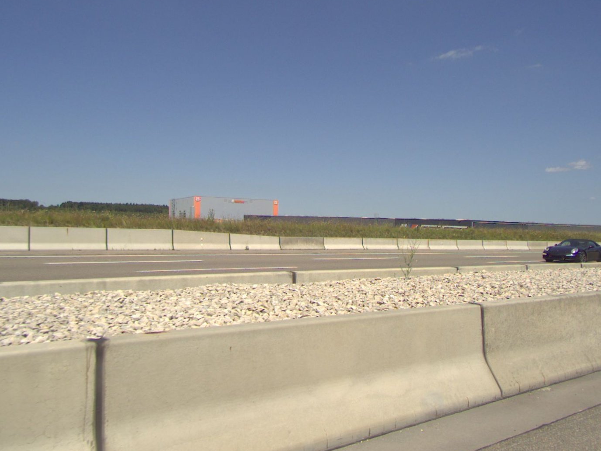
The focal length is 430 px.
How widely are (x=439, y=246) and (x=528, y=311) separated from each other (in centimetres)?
3239

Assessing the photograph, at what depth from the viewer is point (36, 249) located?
18.5 meters

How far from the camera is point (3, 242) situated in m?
18.7

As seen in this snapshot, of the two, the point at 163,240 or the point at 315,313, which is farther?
the point at 163,240

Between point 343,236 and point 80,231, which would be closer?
point 80,231

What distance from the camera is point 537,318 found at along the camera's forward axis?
4913 mm

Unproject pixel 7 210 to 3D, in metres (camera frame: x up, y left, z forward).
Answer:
(0.78, 15.77, 21.83)

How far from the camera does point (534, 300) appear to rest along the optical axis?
4.95 m

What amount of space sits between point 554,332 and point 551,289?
50.3 inches

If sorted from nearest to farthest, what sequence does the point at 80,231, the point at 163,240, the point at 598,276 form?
the point at 598,276, the point at 80,231, the point at 163,240

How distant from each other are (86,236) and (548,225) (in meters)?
53.1

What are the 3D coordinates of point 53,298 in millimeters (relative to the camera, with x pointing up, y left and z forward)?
(-672, 2384, 3955)

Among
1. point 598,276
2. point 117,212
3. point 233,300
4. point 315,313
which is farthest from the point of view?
point 117,212

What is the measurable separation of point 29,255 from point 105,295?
14808mm

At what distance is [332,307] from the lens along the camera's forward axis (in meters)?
4.10

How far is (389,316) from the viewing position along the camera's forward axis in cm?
363

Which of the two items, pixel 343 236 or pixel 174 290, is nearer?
pixel 174 290

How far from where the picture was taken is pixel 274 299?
4.18 meters

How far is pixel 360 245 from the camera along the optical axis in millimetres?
31316

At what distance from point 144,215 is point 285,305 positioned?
24382 mm

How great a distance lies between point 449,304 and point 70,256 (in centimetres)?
1608

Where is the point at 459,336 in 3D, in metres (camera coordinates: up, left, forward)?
(-0.98, -1.46, 4.12)

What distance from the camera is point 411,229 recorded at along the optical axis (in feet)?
129
